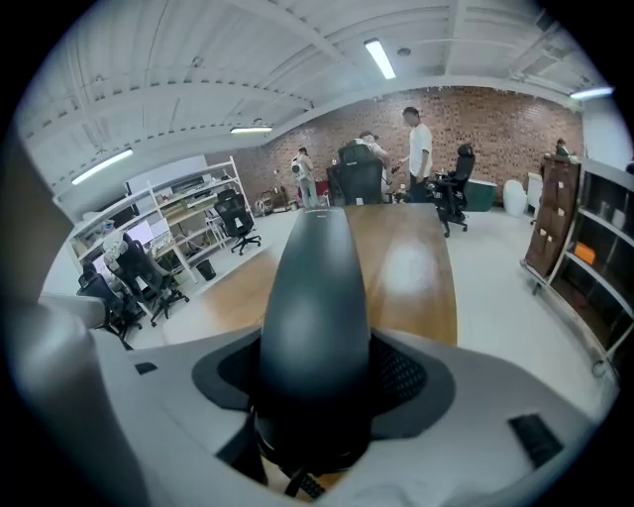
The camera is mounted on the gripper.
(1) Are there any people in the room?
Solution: Yes, there are several.
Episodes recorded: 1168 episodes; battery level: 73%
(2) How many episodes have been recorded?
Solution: 1168 episodes have been recorded.
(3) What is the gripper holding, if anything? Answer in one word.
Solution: Nothing
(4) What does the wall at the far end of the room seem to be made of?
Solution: The far wall seems to be made of brick.
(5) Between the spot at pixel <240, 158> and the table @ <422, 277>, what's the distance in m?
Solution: 6.69 m
